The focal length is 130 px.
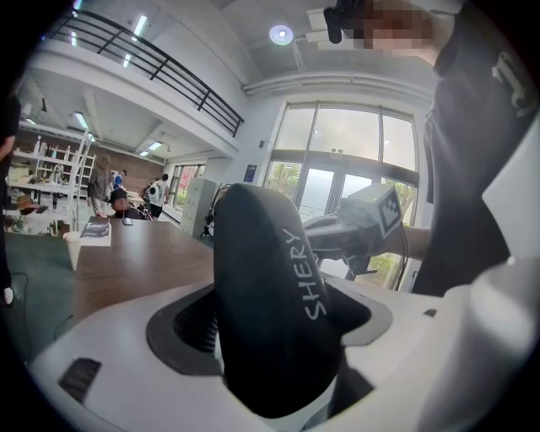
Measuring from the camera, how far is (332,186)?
254.7 cm

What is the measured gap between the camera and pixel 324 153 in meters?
2.615

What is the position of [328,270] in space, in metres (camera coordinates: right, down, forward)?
(1.193, 1.136, 2.457)

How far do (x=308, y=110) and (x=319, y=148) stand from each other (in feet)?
4.480

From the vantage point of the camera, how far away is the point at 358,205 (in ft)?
0.617

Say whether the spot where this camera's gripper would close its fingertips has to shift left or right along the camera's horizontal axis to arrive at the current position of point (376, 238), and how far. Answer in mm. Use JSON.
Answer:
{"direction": "right", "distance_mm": 147}

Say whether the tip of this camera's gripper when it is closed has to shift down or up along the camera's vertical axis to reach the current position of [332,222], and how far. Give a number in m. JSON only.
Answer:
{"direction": "up", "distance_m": 0.044}

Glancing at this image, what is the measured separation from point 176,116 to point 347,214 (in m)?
3.254

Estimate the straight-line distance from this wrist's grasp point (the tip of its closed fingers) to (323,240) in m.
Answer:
0.095

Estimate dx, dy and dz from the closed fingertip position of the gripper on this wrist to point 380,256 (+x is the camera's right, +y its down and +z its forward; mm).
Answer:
(2235, 774, 1986)

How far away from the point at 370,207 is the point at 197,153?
18.164 ft

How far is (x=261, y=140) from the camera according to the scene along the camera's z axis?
3.044m

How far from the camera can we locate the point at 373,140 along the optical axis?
7.131 feet

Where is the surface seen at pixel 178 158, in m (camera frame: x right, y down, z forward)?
(-4.388, -2.756, 4.842)

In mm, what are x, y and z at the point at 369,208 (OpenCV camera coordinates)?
(146, -12, 165)

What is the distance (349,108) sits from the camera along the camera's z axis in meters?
2.371

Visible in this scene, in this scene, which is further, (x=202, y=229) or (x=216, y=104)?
(x=202, y=229)

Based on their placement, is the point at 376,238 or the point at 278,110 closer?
the point at 376,238

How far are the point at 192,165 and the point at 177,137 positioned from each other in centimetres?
187.9

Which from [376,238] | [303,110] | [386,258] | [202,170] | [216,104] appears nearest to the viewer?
[376,238]

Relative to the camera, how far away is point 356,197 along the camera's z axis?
0.202 metres

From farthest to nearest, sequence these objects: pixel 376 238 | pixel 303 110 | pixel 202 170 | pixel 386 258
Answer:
pixel 202 170
pixel 303 110
pixel 386 258
pixel 376 238

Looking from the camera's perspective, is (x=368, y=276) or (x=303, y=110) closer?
(x=368, y=276)

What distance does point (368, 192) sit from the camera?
19.4 centimetres

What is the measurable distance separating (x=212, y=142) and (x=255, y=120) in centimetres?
155.0

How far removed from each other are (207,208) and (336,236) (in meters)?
3.978

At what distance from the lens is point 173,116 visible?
5.642ft
